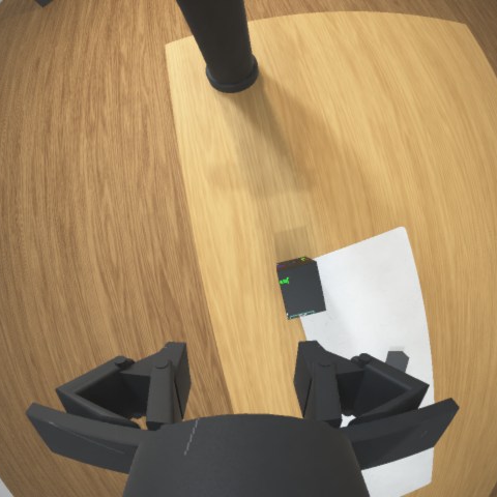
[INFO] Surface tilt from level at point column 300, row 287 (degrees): 0 deg
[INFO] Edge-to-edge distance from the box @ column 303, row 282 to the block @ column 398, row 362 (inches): 6.7 in
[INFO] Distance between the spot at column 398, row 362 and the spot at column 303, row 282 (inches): 9.4 in
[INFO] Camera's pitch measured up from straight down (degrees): 6 deg
